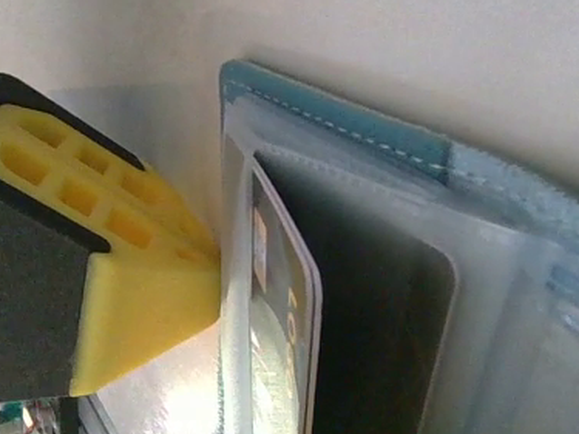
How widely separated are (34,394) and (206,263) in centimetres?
4.5

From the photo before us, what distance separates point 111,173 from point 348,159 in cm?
6.3

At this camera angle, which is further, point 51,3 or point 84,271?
point 51,3

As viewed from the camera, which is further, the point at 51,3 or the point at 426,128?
the point at 51,3

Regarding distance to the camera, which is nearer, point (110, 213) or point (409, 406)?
point (409, 406)

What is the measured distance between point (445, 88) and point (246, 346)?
0.225 feet

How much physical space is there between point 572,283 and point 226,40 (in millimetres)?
83

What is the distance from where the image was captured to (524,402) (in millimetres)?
75

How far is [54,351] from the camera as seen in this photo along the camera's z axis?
0.12m

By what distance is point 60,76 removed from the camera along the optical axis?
0.21 metres

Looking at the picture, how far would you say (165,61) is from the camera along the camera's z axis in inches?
5.77

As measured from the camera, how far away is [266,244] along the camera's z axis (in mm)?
108

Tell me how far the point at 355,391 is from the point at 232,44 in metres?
0.07

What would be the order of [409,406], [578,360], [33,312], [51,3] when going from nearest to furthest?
[578,360]
[409,406]
[33,312]
[51,3]

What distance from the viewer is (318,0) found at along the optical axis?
0.328 feet

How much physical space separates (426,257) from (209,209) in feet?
0.23

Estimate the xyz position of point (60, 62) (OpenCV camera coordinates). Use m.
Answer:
(-0.077, -0.052, 0.209)

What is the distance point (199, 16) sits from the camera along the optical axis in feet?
0.43

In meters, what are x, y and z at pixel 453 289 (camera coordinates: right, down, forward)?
(0.023, 0.010, 0.084)

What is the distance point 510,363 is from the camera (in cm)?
7.6

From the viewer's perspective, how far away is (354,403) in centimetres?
10.9

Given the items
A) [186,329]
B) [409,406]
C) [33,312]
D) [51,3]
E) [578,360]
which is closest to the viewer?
[578,360]

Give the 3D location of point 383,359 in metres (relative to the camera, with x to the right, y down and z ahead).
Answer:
(0.016, 0.024, 0.101)
